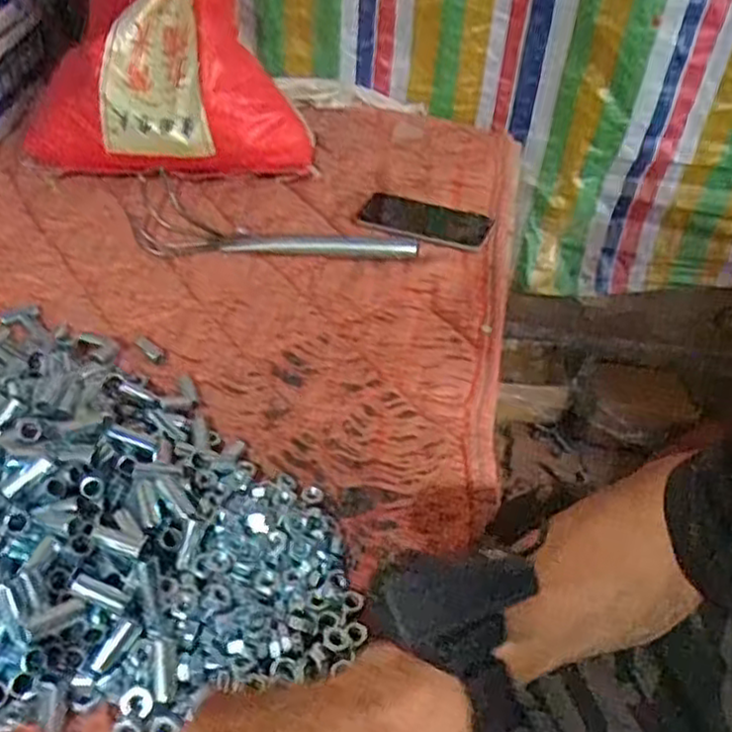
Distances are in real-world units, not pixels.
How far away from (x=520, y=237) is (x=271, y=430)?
635 millimetres

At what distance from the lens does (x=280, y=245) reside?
770mm

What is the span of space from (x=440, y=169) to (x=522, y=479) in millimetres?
543

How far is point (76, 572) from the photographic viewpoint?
421 mm

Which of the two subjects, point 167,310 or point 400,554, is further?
point 167,310

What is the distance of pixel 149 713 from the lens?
400mm

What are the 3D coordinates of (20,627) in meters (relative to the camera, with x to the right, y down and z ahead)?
(-0.187, 0.141, 0.392)

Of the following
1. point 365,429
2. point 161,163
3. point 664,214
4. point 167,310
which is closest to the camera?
point 365,429

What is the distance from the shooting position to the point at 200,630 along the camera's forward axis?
1.411 ft

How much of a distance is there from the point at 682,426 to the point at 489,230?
24.15 inches

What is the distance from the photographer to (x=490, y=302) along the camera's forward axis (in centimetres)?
74.2

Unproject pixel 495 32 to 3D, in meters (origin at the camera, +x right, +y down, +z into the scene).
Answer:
(0.158, -0.408, 0.887)

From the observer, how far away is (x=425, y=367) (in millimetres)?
651

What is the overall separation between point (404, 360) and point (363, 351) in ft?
0.12

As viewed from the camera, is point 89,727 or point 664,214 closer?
point 89,727

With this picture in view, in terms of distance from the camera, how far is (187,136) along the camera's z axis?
30.93 inches

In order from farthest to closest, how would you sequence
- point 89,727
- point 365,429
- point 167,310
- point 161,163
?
point 161,163 > point 167,310 > point 365,429 > point 89,727

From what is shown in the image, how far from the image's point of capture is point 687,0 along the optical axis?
83.4 centimetres

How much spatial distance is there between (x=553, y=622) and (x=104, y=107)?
68.9 centimetres

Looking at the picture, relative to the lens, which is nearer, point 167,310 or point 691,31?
point 167,310

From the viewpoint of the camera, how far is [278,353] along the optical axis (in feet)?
2.14

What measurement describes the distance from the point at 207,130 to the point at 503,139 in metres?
0.42

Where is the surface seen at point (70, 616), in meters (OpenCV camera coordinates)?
(-0.164, 0.139, 0.403)
